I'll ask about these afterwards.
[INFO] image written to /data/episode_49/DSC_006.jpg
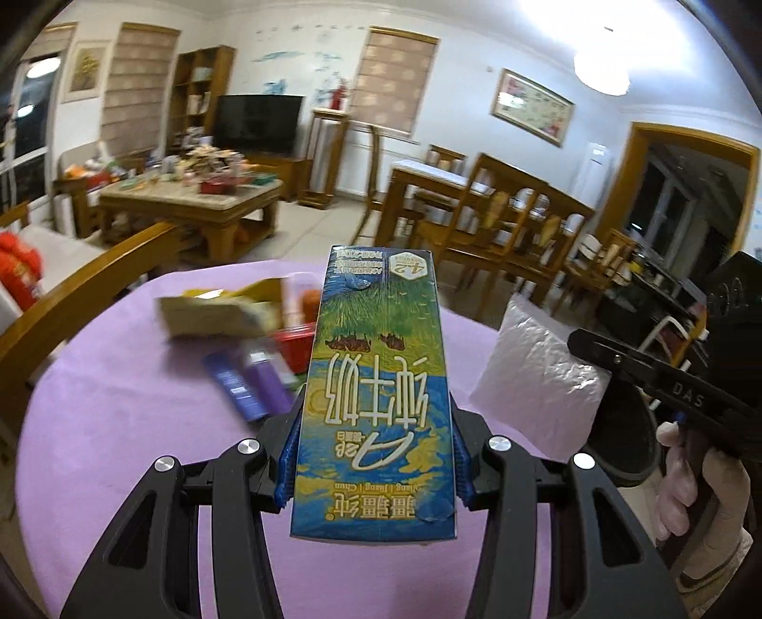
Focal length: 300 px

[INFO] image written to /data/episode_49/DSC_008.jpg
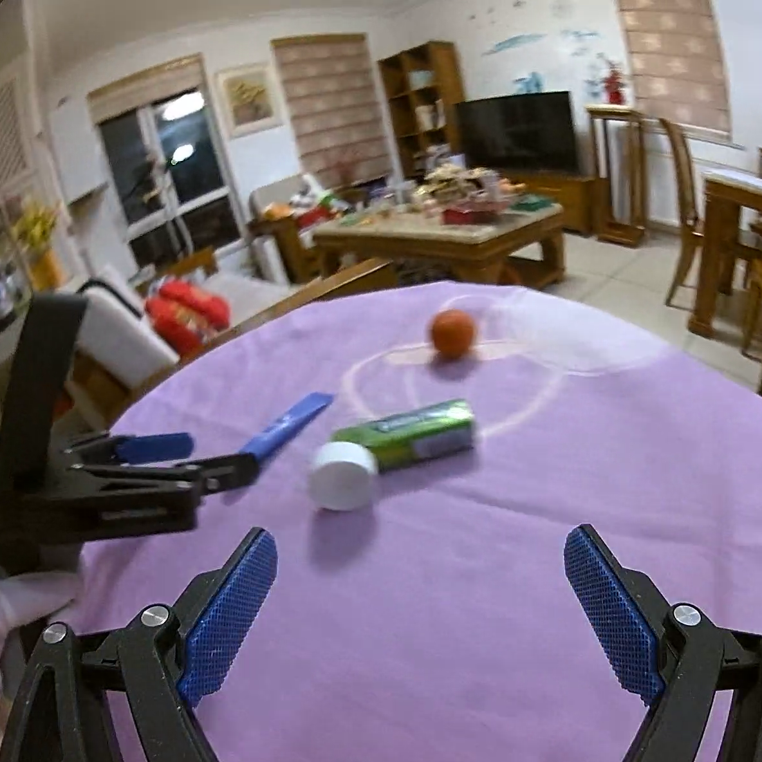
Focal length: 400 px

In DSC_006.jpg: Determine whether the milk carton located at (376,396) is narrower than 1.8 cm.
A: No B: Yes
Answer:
A: No
